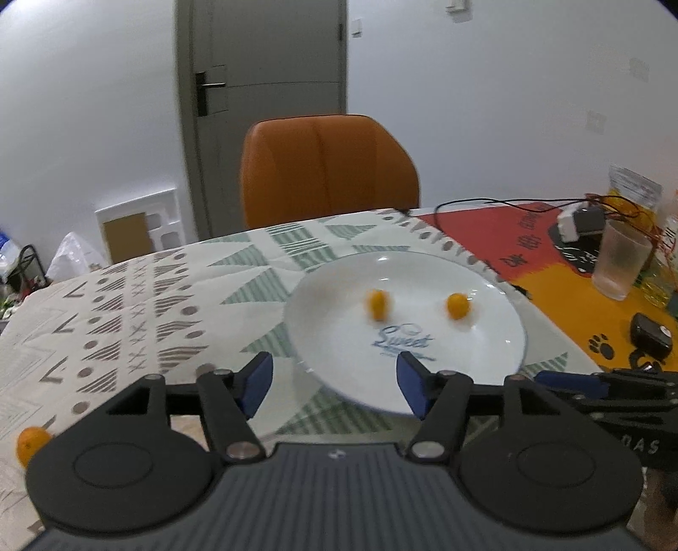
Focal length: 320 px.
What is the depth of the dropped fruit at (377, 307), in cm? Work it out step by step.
True size ≈ 3.0 cm
Opposite edges: (377, 290), (377, 321)
Size in pixels = 321 − 290 = 31 px
Distance from the camera = focal length × true size / size in pixels = 320 × 3.0 / 31 = 31.0 cm
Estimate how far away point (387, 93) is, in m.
1.229
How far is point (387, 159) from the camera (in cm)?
77.6
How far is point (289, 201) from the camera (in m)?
0.689
